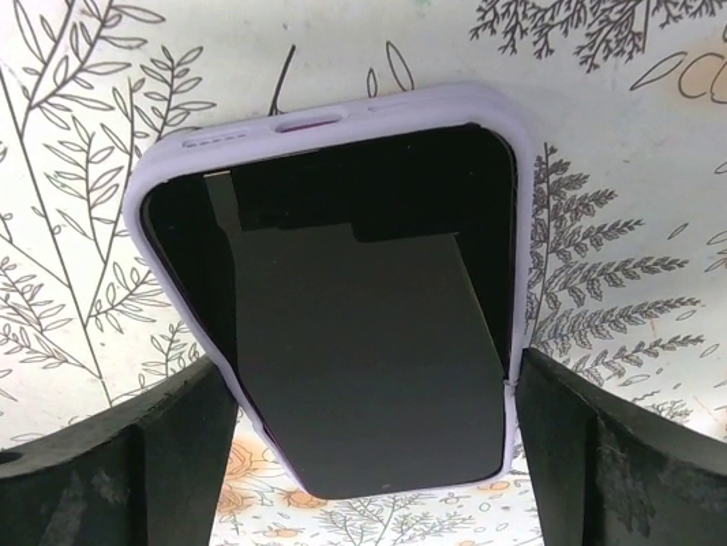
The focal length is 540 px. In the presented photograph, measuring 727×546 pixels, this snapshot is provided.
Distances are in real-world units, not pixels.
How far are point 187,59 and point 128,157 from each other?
2.5 centimetres

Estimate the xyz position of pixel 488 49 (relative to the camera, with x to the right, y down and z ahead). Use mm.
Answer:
(21, -37, 90)

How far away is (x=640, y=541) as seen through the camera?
71 millimetres

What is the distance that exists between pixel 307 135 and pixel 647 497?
0.246 feet

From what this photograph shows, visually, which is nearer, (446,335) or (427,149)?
(427,149)

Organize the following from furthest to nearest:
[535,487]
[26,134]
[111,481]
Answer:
[535,487] > [26,134] > [111,481]

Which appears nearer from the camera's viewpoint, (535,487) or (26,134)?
(26,134)

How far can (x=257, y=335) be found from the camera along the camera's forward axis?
12.5 centimetres

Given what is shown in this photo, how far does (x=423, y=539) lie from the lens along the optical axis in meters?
0.273

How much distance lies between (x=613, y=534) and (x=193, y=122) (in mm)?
100

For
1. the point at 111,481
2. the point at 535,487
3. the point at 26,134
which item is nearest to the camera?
the point at 111,481

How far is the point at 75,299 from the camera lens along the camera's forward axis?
13.3cm

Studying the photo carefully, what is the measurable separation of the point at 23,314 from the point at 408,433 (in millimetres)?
109

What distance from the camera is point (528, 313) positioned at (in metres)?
0.141

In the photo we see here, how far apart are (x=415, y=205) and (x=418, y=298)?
25 millimetres

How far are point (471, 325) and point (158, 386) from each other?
70 mm

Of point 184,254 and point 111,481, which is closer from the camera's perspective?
point 111,481

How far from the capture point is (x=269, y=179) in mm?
96

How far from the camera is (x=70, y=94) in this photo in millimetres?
95

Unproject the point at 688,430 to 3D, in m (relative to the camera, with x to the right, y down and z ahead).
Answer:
(0.053, 0.026, 0.085)

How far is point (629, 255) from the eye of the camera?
0.126 metres

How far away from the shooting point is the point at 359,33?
0.289 feet

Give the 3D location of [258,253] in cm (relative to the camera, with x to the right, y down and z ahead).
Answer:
(-2.1, -0.4, 10.8)
